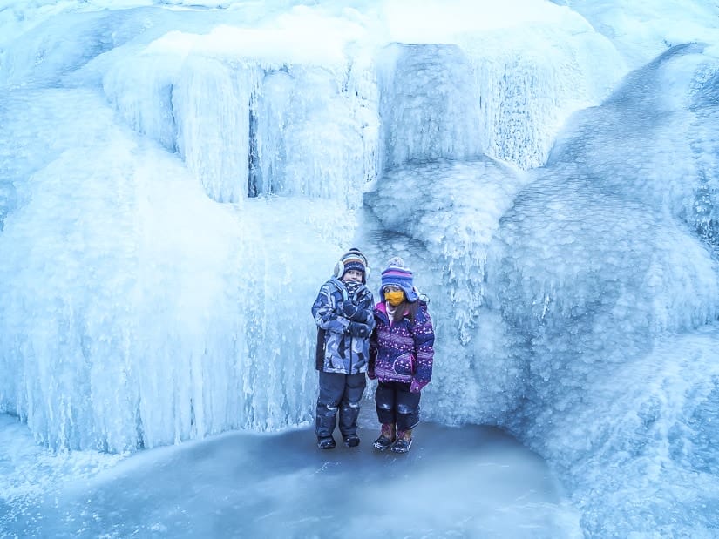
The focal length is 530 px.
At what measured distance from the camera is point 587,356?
4734 mm

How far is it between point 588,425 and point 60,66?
851cm

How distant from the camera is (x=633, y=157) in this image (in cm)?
606

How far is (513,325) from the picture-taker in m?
5.23

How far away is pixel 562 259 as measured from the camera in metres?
5.11

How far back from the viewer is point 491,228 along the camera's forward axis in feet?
18.2

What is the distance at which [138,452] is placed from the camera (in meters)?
4.55

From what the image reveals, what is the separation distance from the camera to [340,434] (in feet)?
15.9

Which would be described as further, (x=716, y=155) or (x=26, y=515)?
(x=716, y=155)

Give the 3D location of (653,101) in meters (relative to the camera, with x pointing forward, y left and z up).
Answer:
(7.02, -3.88, 2.22)

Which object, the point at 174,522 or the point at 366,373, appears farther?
the point at 366,373

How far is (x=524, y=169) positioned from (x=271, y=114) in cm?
327

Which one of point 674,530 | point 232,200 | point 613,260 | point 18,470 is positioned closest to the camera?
point 674,530

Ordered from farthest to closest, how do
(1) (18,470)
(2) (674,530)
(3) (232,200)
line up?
(3) (232,200) → (1) (18,470) → (2) (674,530)

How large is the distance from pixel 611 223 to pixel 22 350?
18.4 ft

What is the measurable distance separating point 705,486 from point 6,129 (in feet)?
23.7

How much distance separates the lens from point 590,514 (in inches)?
140

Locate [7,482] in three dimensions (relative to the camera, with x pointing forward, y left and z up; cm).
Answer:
(404, 268, -162)

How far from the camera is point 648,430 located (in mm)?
3904

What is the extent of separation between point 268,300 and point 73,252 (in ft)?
6.02

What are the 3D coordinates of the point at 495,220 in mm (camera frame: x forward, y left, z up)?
(5648, -1445, 519)

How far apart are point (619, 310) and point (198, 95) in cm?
490
